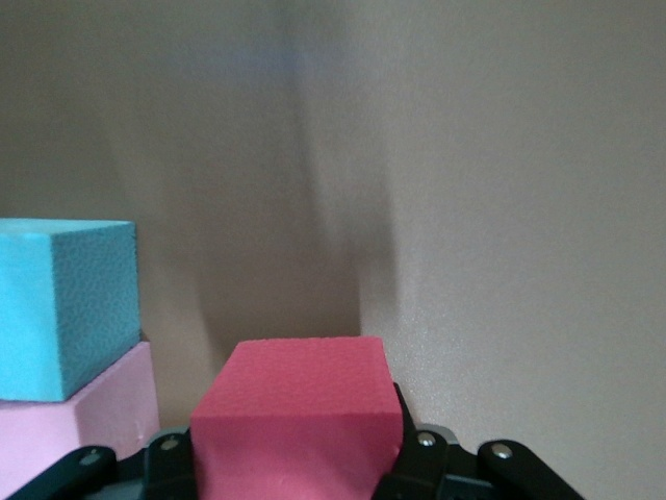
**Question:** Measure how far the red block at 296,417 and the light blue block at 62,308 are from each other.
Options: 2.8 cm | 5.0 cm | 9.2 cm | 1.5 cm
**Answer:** 9.2 cm

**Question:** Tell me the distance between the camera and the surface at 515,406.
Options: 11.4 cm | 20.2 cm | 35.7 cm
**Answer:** 20.2 cm

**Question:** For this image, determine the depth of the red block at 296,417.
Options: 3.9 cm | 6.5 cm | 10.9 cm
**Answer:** 10.9 cm

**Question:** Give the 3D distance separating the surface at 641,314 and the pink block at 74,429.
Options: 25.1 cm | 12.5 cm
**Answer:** 25.1 cm

